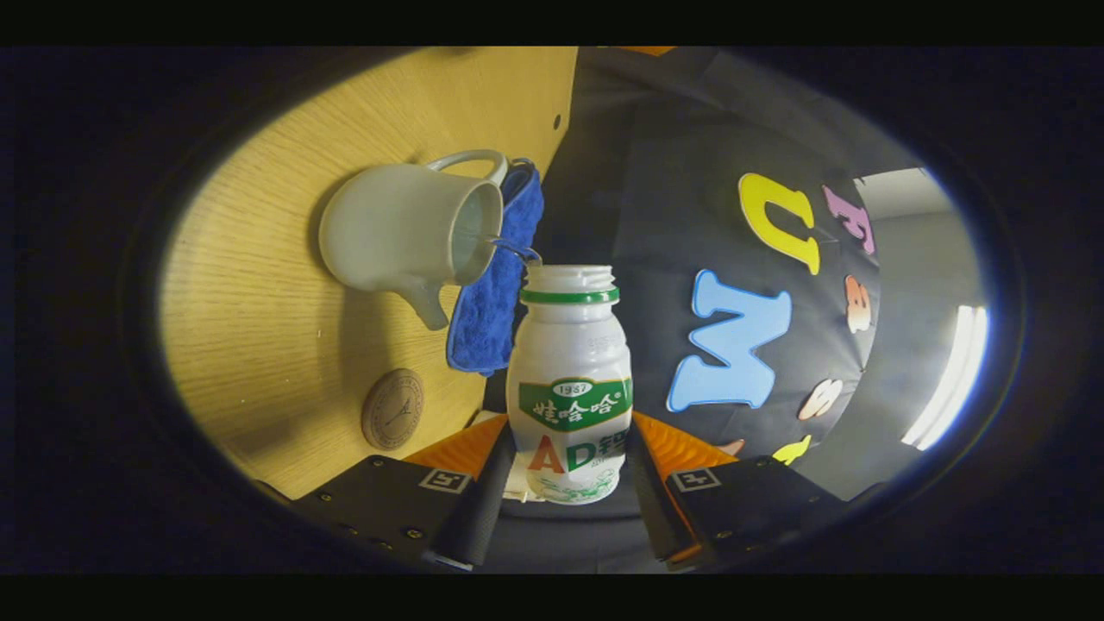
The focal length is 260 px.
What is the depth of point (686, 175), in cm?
42.8
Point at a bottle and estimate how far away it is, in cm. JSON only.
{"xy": [569, 376], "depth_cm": 9.7}
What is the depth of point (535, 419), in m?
0.105
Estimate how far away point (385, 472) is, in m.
0.062
